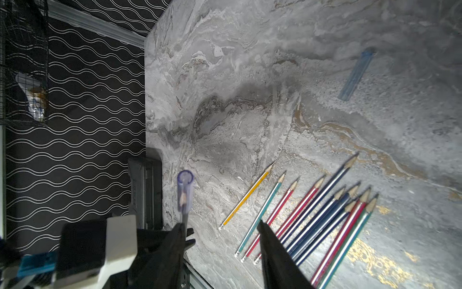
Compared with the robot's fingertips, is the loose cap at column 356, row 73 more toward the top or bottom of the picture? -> The loose cap at column 356, row 73 is nearer the top of the picture than the robot's fingertips.
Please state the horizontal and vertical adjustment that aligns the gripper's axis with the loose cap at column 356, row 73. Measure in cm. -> Move the gripper 14.5cm to the right and 7.0cm up.
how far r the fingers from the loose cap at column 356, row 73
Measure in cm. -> I estimate 20.7cm.
